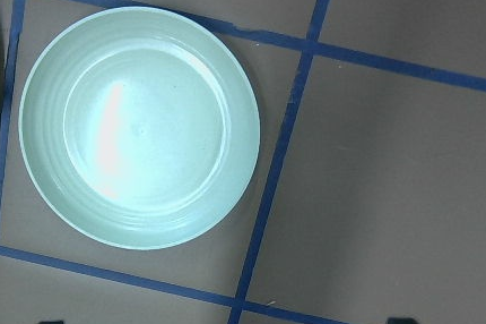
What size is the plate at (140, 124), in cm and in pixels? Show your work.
Physical span ≈ 19.6 cm
Edges: (139, 7), (139, 248)
Span in the image = 248 − 7 = 241 px
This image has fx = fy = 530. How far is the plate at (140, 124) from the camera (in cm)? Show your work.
Depth = focal length × physical span / span in the image = 530 × 19.6 / 241 = 43.1 cm
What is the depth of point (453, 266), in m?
0.468
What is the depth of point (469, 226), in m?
0.456
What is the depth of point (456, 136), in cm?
43.5
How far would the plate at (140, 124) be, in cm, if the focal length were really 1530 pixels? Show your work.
Depth = focal length × physical span / span in the image = 1530 × 19.6 / 241 = 124.4 cm
